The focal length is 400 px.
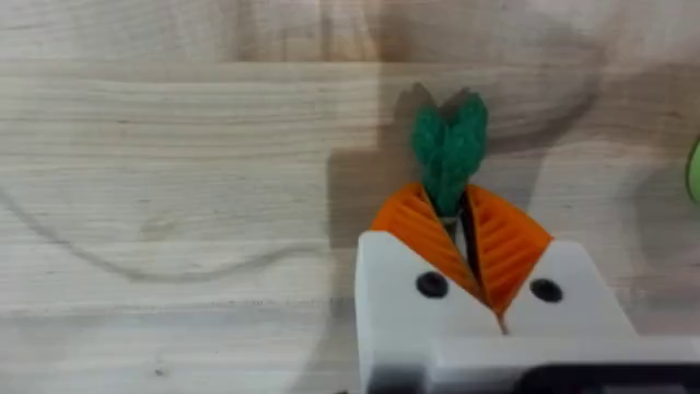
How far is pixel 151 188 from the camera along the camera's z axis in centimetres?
18.5

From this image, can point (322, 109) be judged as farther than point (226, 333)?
No

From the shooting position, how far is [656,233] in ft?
0.715

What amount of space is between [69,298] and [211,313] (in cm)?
7.3

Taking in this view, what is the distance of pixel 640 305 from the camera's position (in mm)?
241

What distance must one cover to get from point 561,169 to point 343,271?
121 millimetres

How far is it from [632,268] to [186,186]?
247 mm

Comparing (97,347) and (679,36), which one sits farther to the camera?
(97,347)

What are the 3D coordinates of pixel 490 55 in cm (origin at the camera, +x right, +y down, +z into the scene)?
(6.1, -6.2, 17.0)

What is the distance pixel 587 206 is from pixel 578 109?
54mm

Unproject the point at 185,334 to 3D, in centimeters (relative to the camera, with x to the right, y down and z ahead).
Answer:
(-9.2, 7.6, 22.6)

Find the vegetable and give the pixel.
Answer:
(448, 148)

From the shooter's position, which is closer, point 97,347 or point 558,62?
point 558,62

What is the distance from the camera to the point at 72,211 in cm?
18.7

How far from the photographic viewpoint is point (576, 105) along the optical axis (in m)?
0.183

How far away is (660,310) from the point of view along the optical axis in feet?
0.800

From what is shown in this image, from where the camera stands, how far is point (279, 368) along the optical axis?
0.801ft

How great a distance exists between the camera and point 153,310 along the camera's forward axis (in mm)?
217
